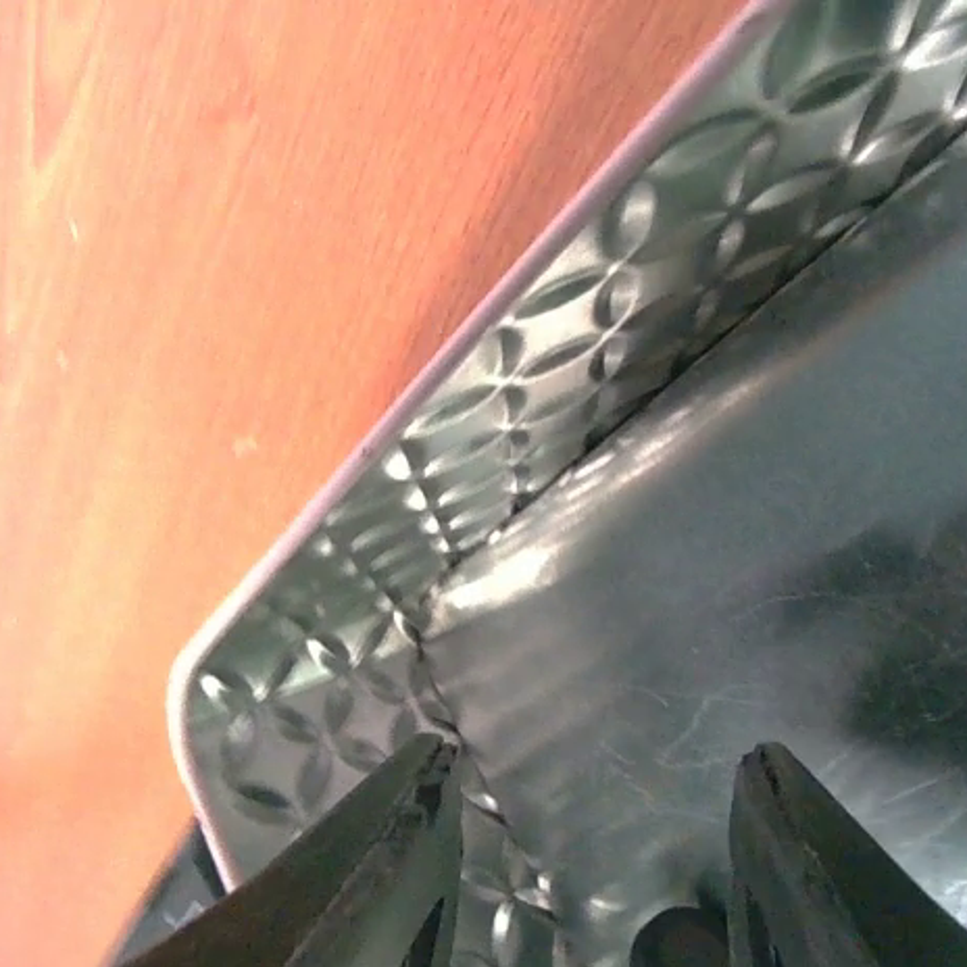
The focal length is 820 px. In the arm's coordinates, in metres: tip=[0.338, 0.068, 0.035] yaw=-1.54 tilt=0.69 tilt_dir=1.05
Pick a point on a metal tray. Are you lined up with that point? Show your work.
Metal tray: pixel (901, 536)
Going straight down, the gripper lands at: (699, 709)
Gap right in the image ≈ 0.026 m
Gap up in the image ≈ 0.027 m
Image right, in the arm's axes = (cos(yaw), sin(yaw)) = (cos(-1.54), sin(-1.54)) = (0.031, -1.000)
Image up, in the arm's axes = (-sin(yaw), cos(yaw)) = (1.000, 0.031)
Move = gap right · image right + gap up · image up = 0.026 · (0.031, -1.000) + 0.027 · (1.000, 0.031) = (0.028, -0.025) m
Goal = tip + move = (0.338, 0.068) + (0.028, -0.025) = (0.366, 0.043) m
Length of the move = √(0.028² + (-0.025)²) = 0.038 m
Lined up (within 0.02 m)? 0.038 ≥ 0.02, so no
